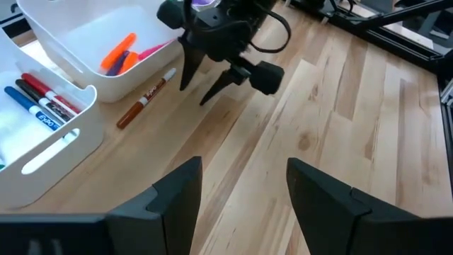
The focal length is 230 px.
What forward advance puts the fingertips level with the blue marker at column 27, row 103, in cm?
18.6 centimetres
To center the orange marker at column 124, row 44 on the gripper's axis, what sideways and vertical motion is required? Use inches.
7.3 inches to the left, 2.3 inches up
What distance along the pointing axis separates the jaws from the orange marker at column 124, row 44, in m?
0.314 metres
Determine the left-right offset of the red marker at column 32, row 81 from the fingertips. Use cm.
27.5 centimetres to the left
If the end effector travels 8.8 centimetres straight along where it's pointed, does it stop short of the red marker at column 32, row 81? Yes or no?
yes
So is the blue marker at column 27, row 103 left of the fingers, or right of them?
left
